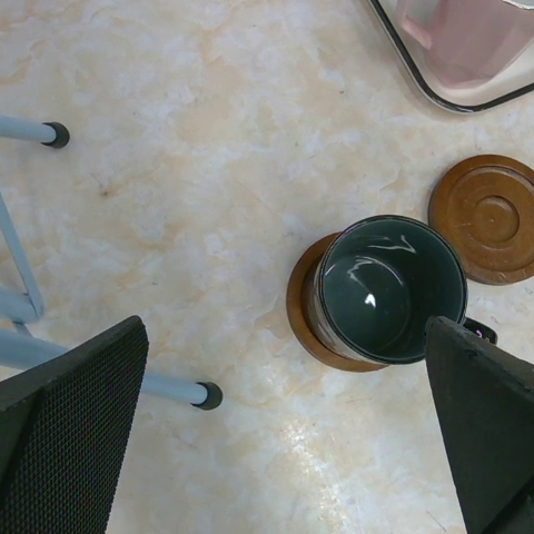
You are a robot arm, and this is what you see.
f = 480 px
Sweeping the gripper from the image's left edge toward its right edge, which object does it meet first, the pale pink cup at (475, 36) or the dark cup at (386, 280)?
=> The dark cup.
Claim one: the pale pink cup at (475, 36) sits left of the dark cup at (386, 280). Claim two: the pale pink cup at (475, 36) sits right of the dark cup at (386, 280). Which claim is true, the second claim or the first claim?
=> The second claim.
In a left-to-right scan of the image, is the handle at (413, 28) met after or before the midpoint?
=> After.
